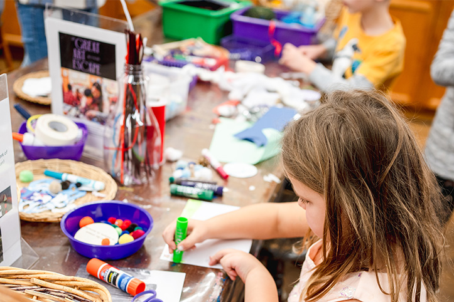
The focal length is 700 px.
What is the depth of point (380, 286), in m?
1.132
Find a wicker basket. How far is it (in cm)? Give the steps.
Position in the image: (70, 170)
Edge pixels: (17, 186), (115, 182)
Size in the image = sqrt((115 - 17)^2 + (186 - 182)^2) = 98 px
Physical size ≈ 20.4 cm
Depth = focal length * physical size / size in the image = 700 * 20.4 / 98 = 145.7 cm
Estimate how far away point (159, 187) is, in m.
1.493
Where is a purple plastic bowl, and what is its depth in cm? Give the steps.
Position in the image: (102, 216)
Edge pixels: (61, 229), (152, 225)
Size in the image = sqrt((152 - 61)^2 + (229 - 225)^2) = 91 px
Physical size ≈ 16.8 cm
Depth = focal length * physical size / size in the image = 700 * 16.8 / 91 = 129.2 cm
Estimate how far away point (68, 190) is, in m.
1.409
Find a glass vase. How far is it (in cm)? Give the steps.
Position in the image: (132, 133)
Edge pixels: (132, 65), (132, 184)
Size in the image = 184 - 65 = 119 px
Physical size ≈ 25.0 cm
Depth = focal length * physical size / size in the image = 700 * 25.0 / 119 = 147.1 cm
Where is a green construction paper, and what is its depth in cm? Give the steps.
Position in the image: (240, 146)
Edge pixels: (211, 140), (279, 147)
Size in the image = sqrt((279 - 211)^2 + (147 - 140)^2) = 68 px
Physical size ≈ 16.7 cm
Depth = focal length * physical size / size in the image = 700 * 16.7 / 68 = 171.9 cm
